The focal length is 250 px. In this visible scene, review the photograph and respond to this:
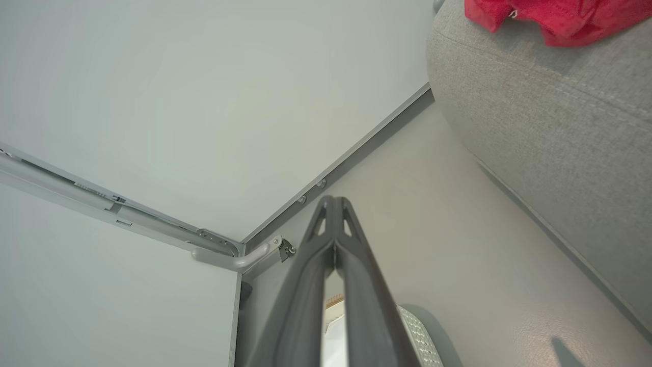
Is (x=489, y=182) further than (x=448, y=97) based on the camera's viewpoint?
Yes

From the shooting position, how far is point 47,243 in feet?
1.684

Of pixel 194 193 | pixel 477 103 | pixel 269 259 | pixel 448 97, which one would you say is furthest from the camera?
pixel 269 259

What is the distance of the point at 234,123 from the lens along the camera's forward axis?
64.6cm

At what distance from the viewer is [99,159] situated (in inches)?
25.19

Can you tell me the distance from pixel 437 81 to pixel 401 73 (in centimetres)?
31.9

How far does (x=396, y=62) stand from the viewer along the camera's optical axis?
0.610 meters

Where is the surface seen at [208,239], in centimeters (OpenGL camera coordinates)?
(-41.8, -20.2, -88.7)

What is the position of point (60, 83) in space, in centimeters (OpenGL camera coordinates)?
(-56.6, 21.3, -50.4)

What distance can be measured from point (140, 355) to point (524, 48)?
81.8 cm

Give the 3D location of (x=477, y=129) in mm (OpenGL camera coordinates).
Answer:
(186, 65, -301)

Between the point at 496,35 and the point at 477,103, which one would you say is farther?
the point at 477,103

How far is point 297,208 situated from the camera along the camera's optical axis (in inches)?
37.19

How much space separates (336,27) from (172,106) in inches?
16.77

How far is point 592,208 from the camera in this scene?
0.598 ft

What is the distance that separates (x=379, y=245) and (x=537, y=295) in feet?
1.022

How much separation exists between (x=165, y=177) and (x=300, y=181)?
1.288 ft

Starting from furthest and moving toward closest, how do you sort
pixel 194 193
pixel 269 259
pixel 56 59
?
pixel 269 259 → pixel 194 193 → pixel 56 59

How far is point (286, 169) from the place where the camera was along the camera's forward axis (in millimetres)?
768

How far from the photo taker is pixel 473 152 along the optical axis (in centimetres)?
40.3

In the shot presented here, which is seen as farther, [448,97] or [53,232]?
[53,232]

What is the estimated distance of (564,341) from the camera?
32.1 centimetres

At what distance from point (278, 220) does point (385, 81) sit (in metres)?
0.642
